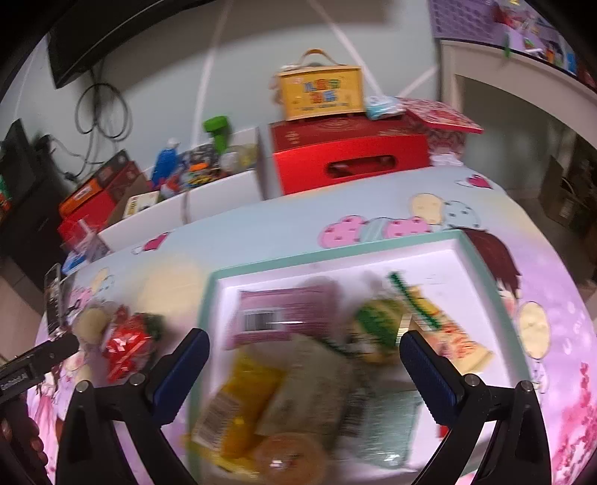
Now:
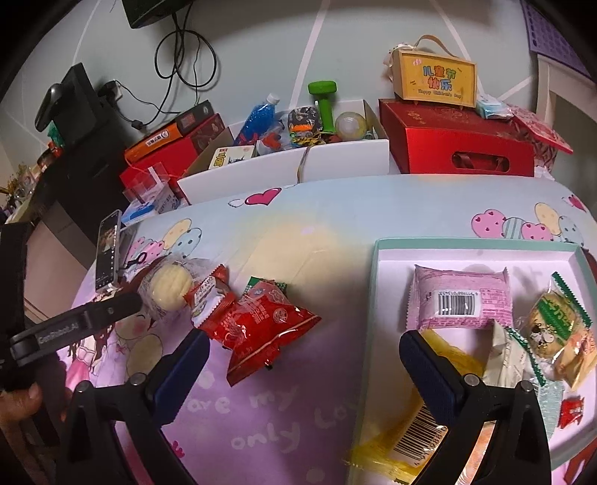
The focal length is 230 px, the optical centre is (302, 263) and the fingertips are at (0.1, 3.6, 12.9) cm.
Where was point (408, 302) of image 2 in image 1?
[233, 322]
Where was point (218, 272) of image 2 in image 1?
[120, 311]
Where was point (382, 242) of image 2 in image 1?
[218, 273]
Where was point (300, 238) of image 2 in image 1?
[173, 276]
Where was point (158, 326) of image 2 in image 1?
[89, 357]
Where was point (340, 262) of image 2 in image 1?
[197, 294]
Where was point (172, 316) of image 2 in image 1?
[96, 348]
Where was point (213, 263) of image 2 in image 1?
[118, 304]
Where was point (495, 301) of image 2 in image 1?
[301, 315]
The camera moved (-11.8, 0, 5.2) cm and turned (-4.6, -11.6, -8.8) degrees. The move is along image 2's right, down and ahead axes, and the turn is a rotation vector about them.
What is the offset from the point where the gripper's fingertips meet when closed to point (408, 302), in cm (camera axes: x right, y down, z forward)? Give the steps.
Match in image 1: (233, 322)
Lens distortion: too large to triangulate
Depth ≈ 17.1 cm
Right of the camera ≈ 8.7 cm
Down from the camera ≈ 3.2 cm
Offset = (right, down, depth) − fingertips = (8.7, 3.2, 17.1) − (0.1, 3.6, 12.9) = (8.6, -0.4, 4.2) cm
Between the fingers? no
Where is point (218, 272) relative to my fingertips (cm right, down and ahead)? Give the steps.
Match in image 1: (120, 311)
Lens distortion: too large to triangulate
Depth ≈ 24.9 cm
Right of the camera ≈ -9.6 cm
Down from the camera ≈ 1.1 cm
Offset = (right, down, depth) − fingertips = (-9.6, 1.1, 24.9) − (0.1, 3.6, 12.9) = (-9.7, -2.5, 12.0) cm
Between the fingers? no
